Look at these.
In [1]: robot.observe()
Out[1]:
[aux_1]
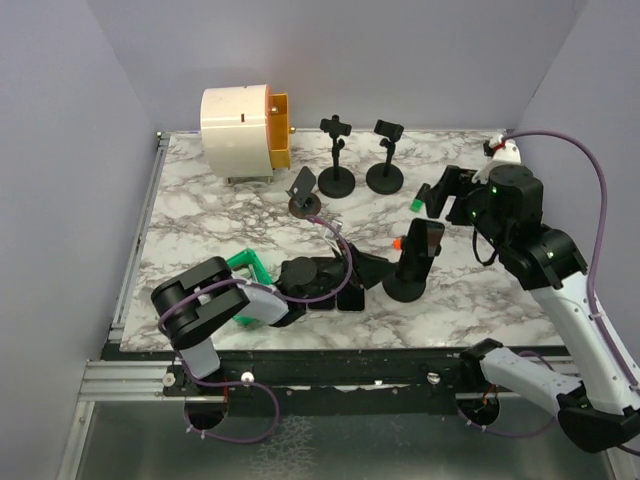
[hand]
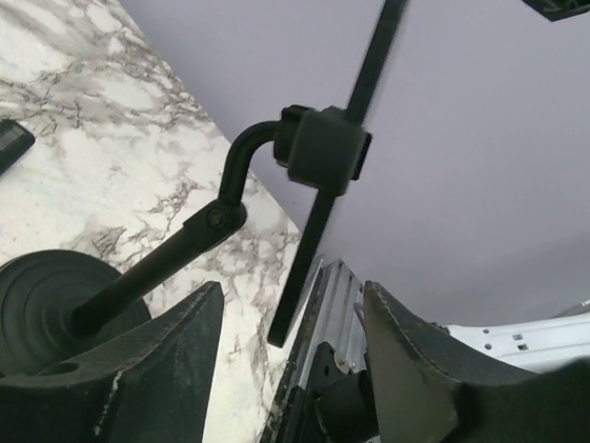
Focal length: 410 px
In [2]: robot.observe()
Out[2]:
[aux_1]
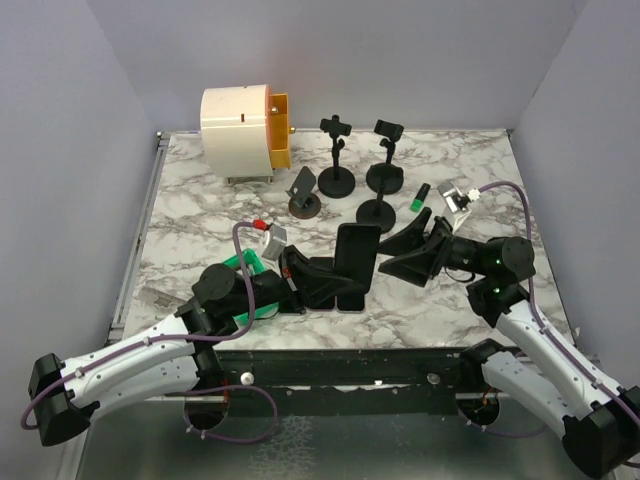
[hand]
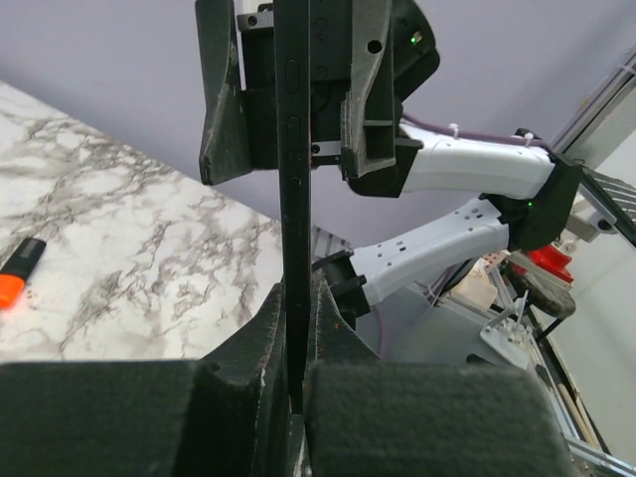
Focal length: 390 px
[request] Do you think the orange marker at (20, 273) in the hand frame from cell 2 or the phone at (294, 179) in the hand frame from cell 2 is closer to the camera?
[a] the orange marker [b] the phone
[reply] b
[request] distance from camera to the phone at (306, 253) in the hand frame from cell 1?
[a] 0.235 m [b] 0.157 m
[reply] b
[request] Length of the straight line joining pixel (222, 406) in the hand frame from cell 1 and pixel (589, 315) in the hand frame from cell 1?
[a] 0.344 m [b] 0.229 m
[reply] a
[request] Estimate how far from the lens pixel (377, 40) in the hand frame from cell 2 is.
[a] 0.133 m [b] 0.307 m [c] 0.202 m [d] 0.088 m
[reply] c
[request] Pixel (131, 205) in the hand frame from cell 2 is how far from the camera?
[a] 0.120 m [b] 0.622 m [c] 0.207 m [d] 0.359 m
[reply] b
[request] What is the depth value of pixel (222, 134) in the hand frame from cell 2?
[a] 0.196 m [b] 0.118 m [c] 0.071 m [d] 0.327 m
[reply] a
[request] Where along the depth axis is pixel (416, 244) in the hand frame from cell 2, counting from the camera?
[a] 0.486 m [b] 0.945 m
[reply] a
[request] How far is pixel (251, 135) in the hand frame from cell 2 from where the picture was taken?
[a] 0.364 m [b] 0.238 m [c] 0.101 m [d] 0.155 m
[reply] b
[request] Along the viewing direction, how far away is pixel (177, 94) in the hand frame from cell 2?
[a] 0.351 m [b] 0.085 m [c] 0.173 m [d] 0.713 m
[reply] d
